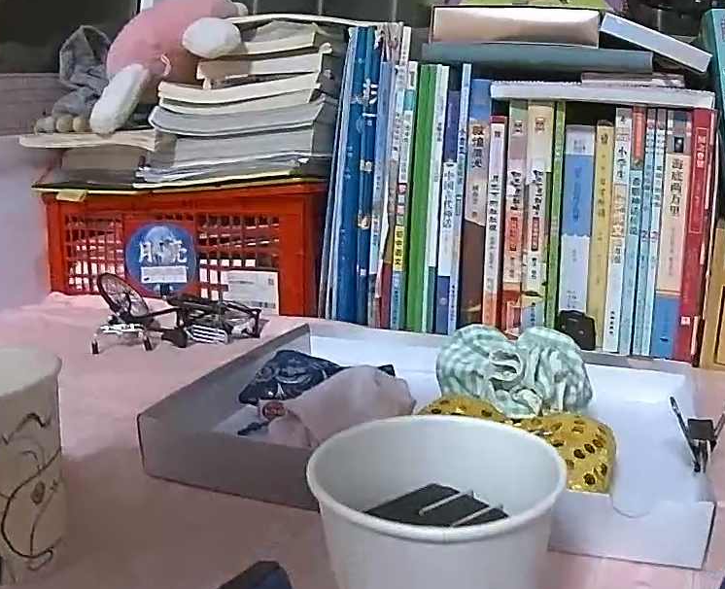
**Question:** Looking at this photo, is the spot at (x=445, y=505) or the spot at (x=429, y=559) farther from where the picture was taken? Tell me briefly.
**Answer:** The spot at (x=445, y=505), by depth.

**Question:** How far is the spot at (x=417, y=437) from me, looking through this camera (millimetres)? Answer in a sentence.
**Answer:** Its depth is about 237 millimetres.

**Question:** how far away is the spot at (x=491, y=543) from the spot at (x=429, y=559)
(Unit: millimetres) Tell me briefly.
**Answer:** ~16 millimetres

